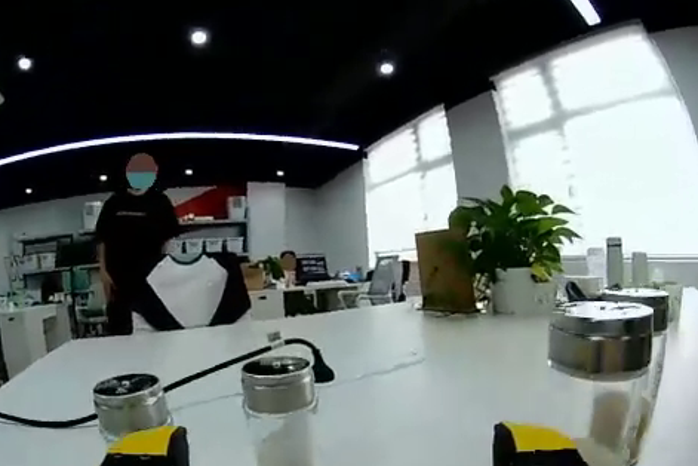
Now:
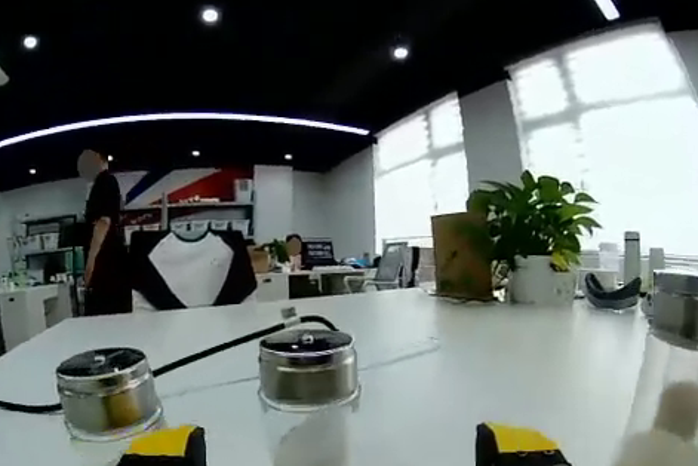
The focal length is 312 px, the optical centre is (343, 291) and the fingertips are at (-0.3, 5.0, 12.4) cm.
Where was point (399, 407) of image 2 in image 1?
[390, 412]
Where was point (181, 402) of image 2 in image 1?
[186, 412]
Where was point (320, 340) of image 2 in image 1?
[285, 365]
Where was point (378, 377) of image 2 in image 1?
[372, 386]
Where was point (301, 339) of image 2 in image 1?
[272, 364]
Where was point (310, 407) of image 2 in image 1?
[281, 415]
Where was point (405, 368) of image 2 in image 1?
[395, 378]
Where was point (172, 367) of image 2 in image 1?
[178, 384]
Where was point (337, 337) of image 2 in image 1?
[300, 364]
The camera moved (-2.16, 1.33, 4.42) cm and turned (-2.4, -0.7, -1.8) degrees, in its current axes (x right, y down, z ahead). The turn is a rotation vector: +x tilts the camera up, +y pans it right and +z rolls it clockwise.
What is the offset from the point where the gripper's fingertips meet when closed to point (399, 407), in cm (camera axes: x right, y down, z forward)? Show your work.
Match in image 1: (390, 412)
Lens distortion: small
Corrected for the turn = (390, 412) rotated by (2.4, 0.7, 1.8) degrees = (390, 399)
Parallax in x = 390 - 399 = -9 px, too small to triangulate
Depth by eye ≈ 24.7 cm
Right of the camera ≈ 4.7 cm
Down from the camera ≈ 9.8 cm
From the fingertips = (right, down, depth) - fingertips = (4.7, 9.8, 24.7) - (-0.3, 5.0, 12.4) = (5.0, 4.8, 12.3) cm
Between the fingers? no
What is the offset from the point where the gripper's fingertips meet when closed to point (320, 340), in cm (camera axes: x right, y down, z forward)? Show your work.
Match in image 1: (285, 365)
Lens distortion: small
Corrected for the turn = (285, 365) rotated by (2.4, 0.7, 1.8) degrees = (287, 349)
Parallax in x = 287 - 320 = -33 px
Pixels from centre = 287 - 343 = -56 px
Depth = (focal length * move right - pixels from centre * move ahead) / parallax = (312 * (-2.16) - (-56) * 4.42) / (-33) = (-673.92 - (-247.52)) / (-33) = -426.4 / (-33) = 12.9 cm
Right of the camera = (x - centre x) * depth / focal length = (320 - 343) * 12.9 / 312 = -1.0 cm
Down from the camera = (y - centre y) * depth / focal length = (340 - 291) * 12.9 / 312 = 2.0 cm
From the fingertips = (right, down, depth) - fingertips = (-1.0, 2.0, 12.9) - (-0.3, 5.0, 12.4) = (-0.7, -3.0, 0.5) cm
Between the fingers? no
